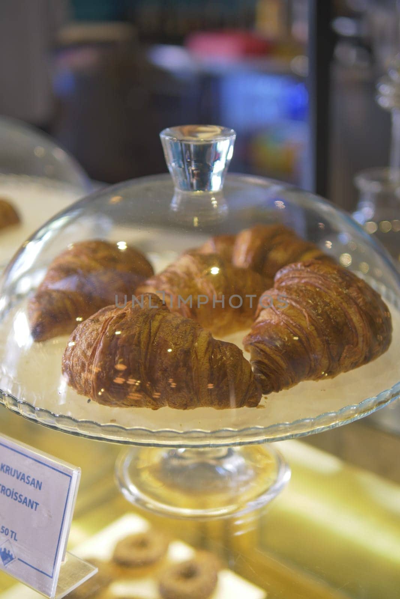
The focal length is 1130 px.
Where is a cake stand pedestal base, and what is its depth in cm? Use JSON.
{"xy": [201, 480], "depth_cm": 89.1}
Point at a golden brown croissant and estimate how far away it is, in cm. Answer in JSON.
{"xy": [156, 361], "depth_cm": 76.8}
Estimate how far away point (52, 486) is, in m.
0.762
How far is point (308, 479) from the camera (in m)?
0.897
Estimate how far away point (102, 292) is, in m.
0.831
